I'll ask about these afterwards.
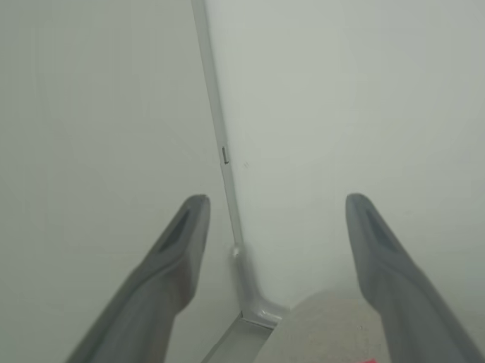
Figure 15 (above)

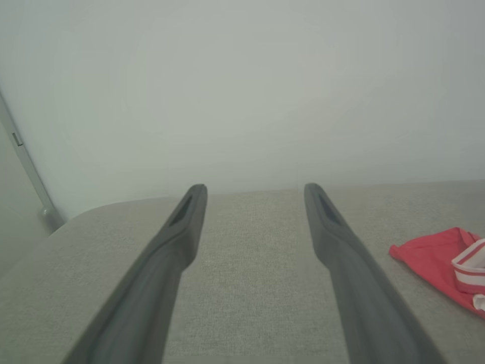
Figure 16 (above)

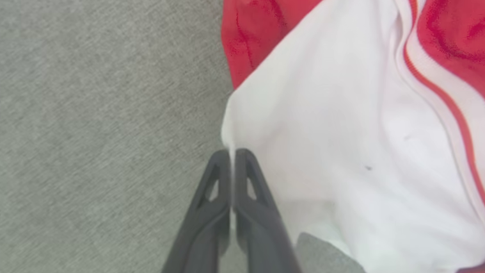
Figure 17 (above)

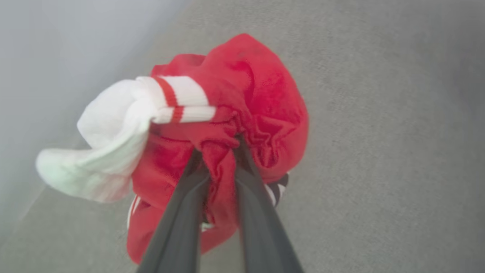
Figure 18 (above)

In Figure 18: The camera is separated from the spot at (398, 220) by two hundred thirty-seven millimetres.
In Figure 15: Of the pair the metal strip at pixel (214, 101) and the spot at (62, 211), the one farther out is the metal strip at pixel (214, 101).
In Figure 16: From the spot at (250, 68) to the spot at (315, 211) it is five hundred sixty millimetres.
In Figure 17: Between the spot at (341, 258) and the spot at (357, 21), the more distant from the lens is the spot at (341, 258).
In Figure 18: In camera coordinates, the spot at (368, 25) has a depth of three hundred ten millimetres.
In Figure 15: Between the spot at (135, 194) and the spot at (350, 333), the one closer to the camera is the spot at (350, 333).
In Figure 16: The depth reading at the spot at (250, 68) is five hundred seventy-four millimetres.
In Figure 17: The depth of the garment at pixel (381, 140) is one hundred thirty-six millimetres.
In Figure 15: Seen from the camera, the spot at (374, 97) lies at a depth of five hundred twenty-three millimetres.
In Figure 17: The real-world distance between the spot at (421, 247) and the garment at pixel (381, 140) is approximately fifty-five millimetres.
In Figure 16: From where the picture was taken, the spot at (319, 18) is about five hundred fifteen millimetres away.
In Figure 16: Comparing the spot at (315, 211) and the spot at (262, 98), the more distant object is the spot at (262, 98).
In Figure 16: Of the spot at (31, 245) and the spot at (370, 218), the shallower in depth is the spot at (370, 218).
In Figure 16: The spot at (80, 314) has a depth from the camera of two hundred eighty millimetres.
